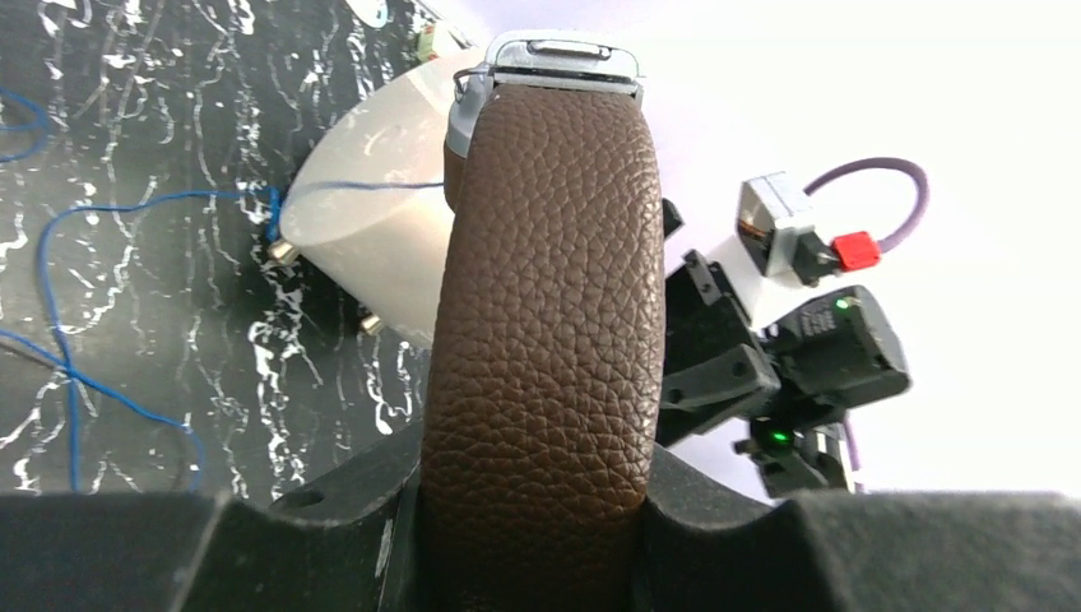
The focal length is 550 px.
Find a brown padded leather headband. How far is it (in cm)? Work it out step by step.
Position in the image: (550, 324)
Edge pixels: (433, 343), (661, 365)
Size in the image = √((661 - 433)² + (365 - 343)²) = 229 px
Real size ≈ 3.1 cm
Distance = focal length · real size / size in the image = 550 · 3.1 / 229 = 7.4 cm
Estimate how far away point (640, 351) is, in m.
0.074
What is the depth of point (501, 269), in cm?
7.5
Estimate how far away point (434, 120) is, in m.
0.453
